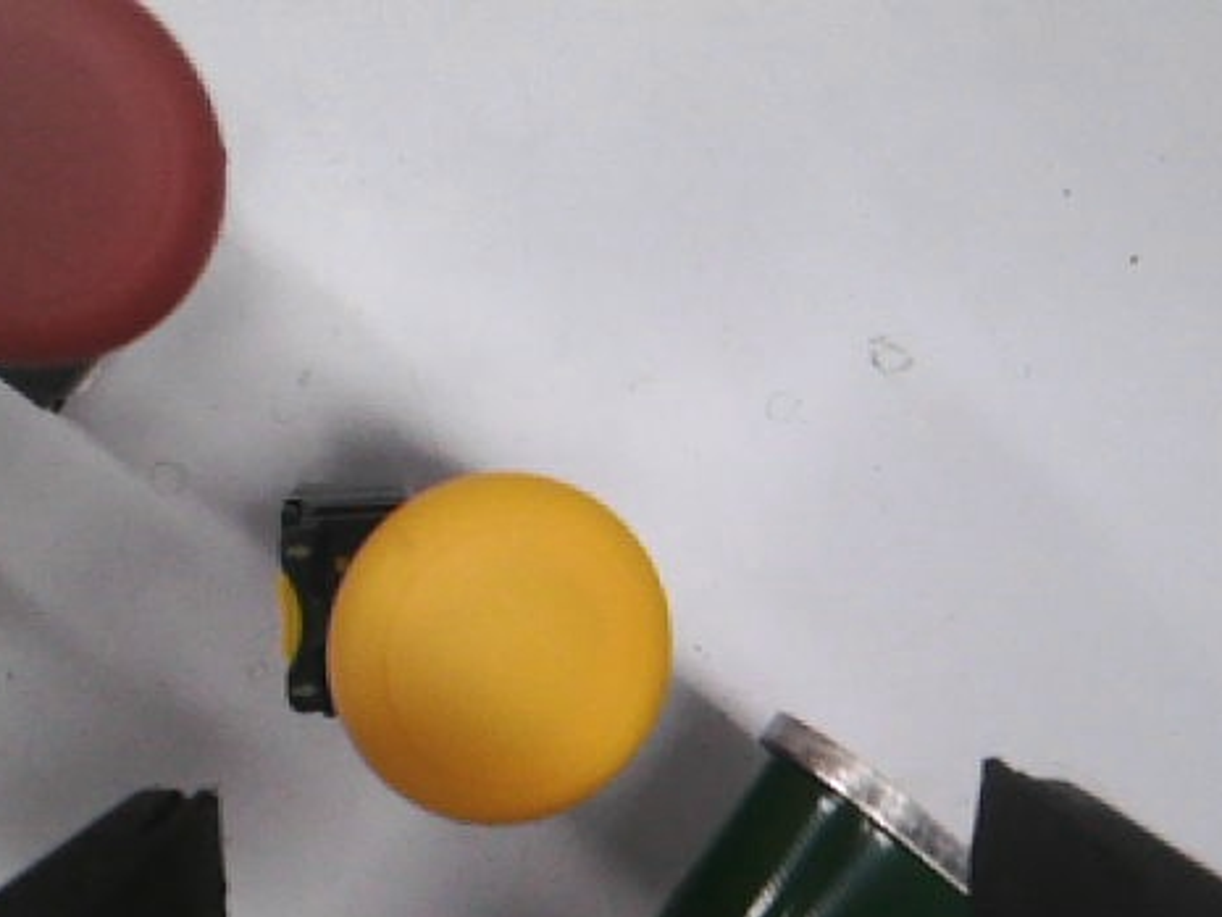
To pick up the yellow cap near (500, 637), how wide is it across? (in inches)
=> approximately 1.5 in
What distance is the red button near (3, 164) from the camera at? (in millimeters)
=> approximately 120 mm
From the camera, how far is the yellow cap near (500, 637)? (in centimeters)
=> approximately 14.1 cm
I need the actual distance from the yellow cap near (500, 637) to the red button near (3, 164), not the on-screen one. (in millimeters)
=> approximately 66 mm
